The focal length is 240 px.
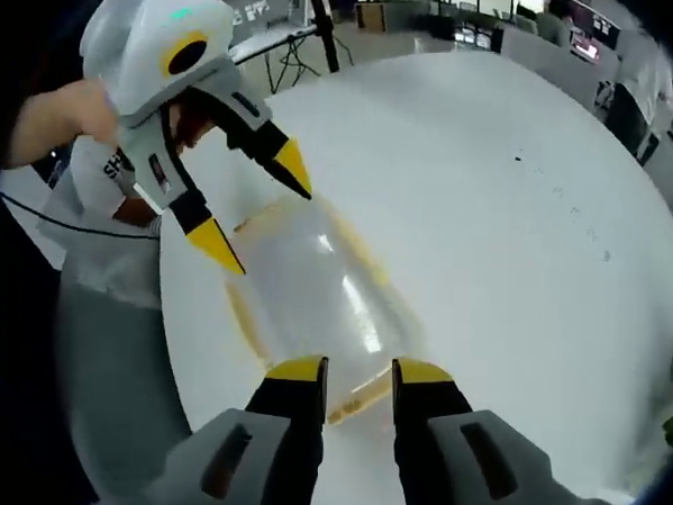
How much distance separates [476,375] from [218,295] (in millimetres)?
297

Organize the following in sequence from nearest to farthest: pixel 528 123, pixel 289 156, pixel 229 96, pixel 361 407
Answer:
1. pixel 229 96
2. pixel 289 156
3. pixel 361 407
4. pixel 528 123

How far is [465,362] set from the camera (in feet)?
0.59

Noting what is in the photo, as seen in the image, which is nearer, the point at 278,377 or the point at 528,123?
the point at 278,377

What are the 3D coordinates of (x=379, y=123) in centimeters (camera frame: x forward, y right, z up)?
(35.1, 6.8, 21.6)

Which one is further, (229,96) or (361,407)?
(361,407)

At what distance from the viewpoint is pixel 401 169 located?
0.29 metres

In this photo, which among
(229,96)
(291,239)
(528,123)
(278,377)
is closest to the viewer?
(278,377)

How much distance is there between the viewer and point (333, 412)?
0.608 feet

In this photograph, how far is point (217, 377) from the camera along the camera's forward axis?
22.1cm

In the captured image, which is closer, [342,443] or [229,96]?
[229,96]

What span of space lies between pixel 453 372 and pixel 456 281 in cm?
9.1

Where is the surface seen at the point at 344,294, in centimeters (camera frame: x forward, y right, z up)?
(23.6, 0.8, -4.2)

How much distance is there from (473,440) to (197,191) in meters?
0.18

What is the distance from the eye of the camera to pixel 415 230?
25.1cm

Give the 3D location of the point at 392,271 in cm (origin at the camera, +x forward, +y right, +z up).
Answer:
(23.6, 5.7, -1.9)

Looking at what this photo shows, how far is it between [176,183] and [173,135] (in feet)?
0.20

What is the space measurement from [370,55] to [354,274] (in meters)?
2.95

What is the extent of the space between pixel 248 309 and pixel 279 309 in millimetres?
39

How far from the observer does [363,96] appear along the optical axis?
1.339 ft

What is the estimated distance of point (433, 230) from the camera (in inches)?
9.70

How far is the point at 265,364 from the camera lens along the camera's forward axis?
0.22m

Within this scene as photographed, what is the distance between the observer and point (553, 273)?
19.0 centimetres
